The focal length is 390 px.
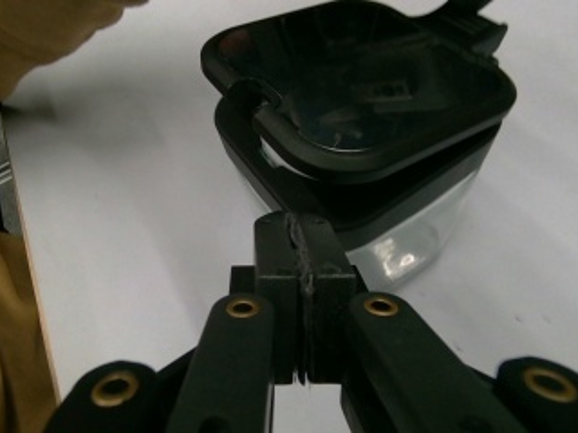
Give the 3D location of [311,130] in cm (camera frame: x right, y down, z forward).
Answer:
(0.6, -2.4, 11.3)

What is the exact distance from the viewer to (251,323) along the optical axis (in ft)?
0.215

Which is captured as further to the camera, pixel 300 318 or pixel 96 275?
pixel 96 275

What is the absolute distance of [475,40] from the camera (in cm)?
13.3

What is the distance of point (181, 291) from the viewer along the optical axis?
0.622 feet

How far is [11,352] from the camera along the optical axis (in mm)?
188

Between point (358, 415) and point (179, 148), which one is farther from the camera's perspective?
point (179, 148)

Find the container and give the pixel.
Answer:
[405,244]

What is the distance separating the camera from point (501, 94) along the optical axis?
120mm

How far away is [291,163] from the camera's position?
11.0 centimetres

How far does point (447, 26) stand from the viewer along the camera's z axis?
13.9 centimetres

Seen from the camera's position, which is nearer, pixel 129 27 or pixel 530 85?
pixel 530 85

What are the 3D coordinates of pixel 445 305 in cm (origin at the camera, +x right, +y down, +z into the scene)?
(6.6, 3.8, 17.3)

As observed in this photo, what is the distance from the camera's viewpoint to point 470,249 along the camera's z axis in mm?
185

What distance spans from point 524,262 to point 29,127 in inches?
12.33

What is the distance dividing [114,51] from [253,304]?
0.306 metres

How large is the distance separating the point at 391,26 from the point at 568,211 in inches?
4.79

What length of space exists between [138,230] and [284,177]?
13.7cm
